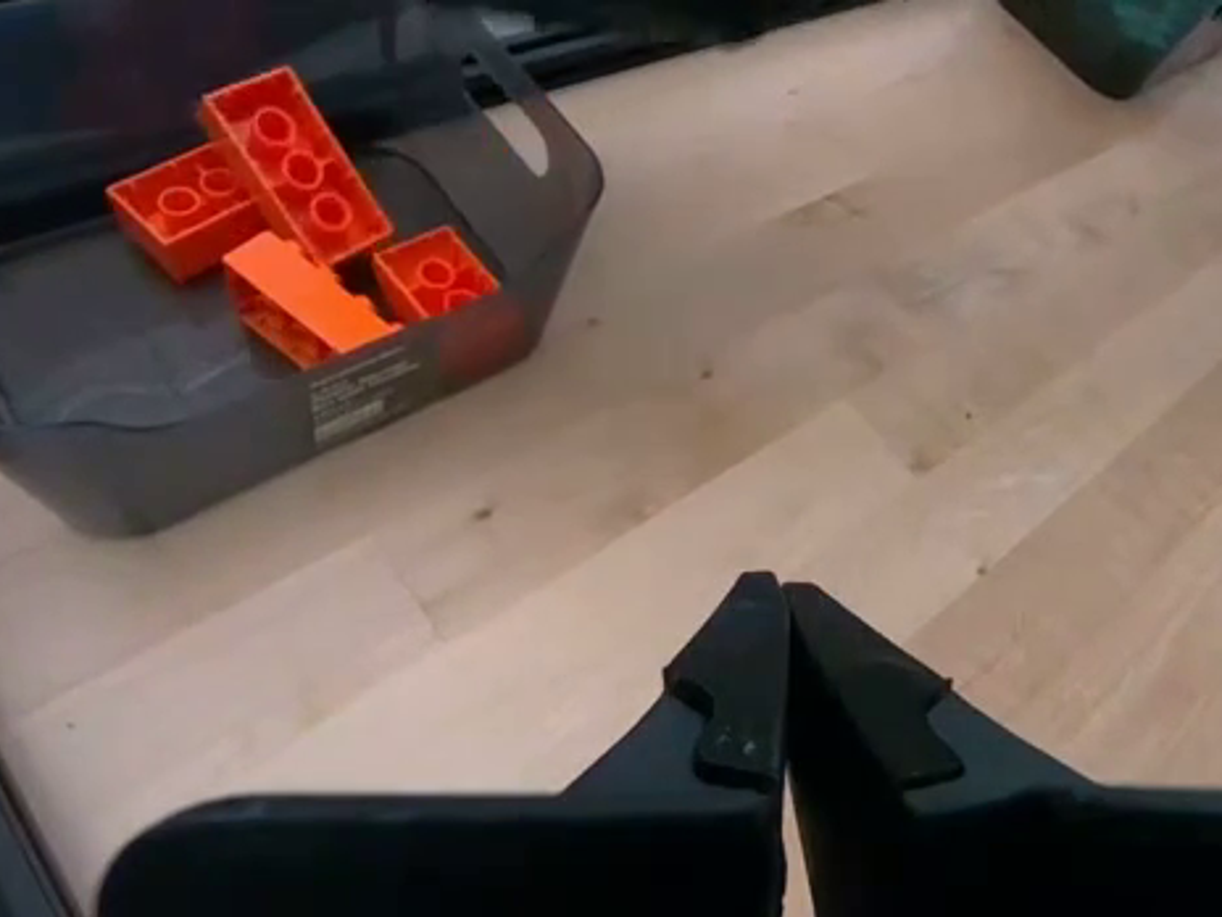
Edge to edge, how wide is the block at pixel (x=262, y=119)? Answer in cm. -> approximately 3.5 cm
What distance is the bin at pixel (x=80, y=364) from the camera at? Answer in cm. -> approximately 29.0 cm
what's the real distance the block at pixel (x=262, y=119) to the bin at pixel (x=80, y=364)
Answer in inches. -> approximately 4.1 in
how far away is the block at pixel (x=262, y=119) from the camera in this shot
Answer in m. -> approximately 0.295 m
